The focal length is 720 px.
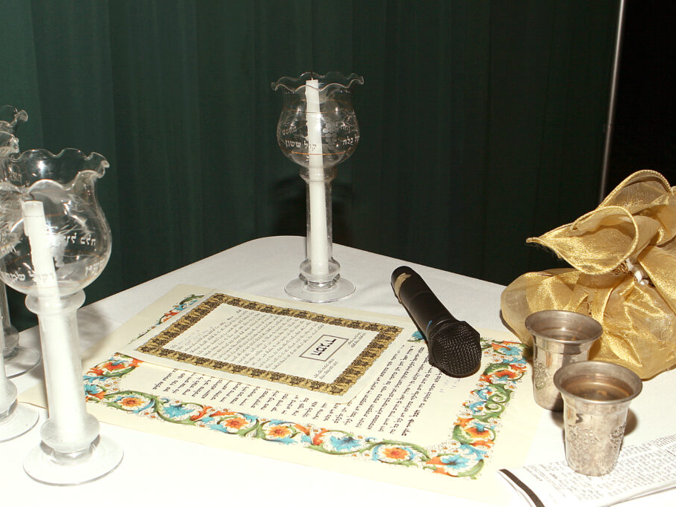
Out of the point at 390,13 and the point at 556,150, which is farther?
the point at 556,150

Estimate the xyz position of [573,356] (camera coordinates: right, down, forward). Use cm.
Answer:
(22, 10, 69)

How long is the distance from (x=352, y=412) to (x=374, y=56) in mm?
1604

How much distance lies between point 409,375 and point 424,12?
67.5 inches

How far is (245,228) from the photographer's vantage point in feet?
6.21

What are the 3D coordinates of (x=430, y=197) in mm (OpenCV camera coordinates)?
(313, -190, 2444)

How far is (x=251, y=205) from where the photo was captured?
74.5 inches

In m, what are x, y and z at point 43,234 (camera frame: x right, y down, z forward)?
(-0.22, -0.01, 0.55)

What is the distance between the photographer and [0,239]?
56cm

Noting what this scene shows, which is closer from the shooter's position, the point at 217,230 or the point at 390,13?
the point at 217,230

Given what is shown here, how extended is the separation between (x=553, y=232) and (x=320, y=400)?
0.31 meters

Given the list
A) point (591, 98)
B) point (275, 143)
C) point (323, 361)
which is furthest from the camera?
point (591, 98)

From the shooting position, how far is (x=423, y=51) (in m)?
2.29

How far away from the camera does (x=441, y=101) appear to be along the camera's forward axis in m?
2.39

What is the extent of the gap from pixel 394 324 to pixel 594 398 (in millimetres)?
333

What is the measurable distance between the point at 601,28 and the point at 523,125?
0.59m

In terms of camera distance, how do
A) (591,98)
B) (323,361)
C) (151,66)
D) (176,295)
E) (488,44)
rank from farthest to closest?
1. (591,98)
2. (488,44)
3. (151,66)
4. (176,295)
5. (323,361)

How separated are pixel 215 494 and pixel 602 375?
347mm

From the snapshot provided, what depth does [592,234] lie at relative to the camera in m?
0.80

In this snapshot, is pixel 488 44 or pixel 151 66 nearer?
pixel 151 66

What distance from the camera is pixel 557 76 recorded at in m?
2.79

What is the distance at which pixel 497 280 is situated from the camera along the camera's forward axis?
9.13ft

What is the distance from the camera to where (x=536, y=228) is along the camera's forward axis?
9.50 feet
